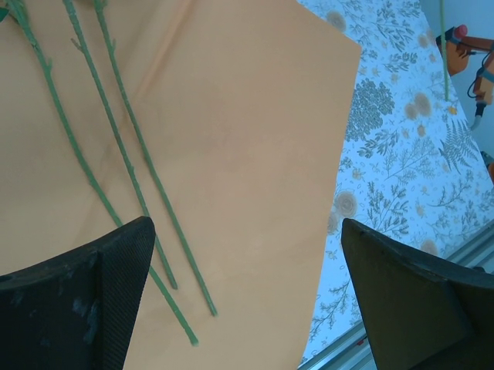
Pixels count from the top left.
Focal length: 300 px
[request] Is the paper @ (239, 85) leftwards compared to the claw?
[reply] yes
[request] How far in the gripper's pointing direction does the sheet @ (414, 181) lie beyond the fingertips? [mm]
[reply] 248 mm
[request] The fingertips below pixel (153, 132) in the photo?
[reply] yes
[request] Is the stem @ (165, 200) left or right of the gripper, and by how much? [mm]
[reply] left by 86 mm
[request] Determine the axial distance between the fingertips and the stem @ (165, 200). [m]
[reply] 0.113 m
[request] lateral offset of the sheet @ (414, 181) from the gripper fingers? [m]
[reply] right by 0.278 m
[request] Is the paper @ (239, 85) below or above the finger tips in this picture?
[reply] above
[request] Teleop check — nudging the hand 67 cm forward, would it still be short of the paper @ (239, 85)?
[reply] no
